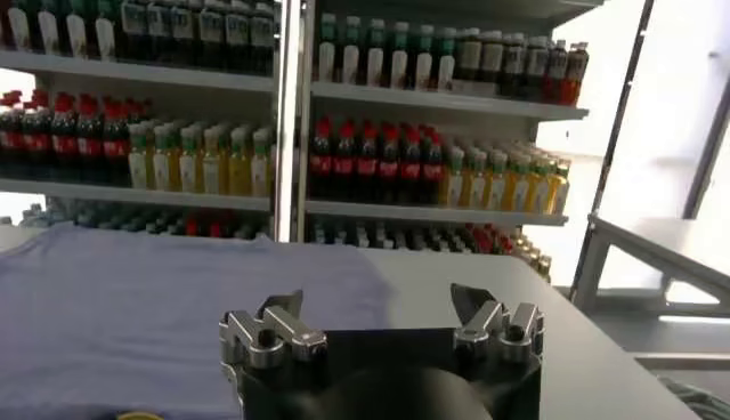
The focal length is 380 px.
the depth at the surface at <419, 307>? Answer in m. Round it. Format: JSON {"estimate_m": 0.40}
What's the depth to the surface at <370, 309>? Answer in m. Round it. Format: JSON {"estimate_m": 0.40}
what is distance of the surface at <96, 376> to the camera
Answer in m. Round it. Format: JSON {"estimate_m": 0.30}
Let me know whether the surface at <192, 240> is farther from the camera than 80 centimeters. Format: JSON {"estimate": false}
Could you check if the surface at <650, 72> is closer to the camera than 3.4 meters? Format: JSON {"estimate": true}
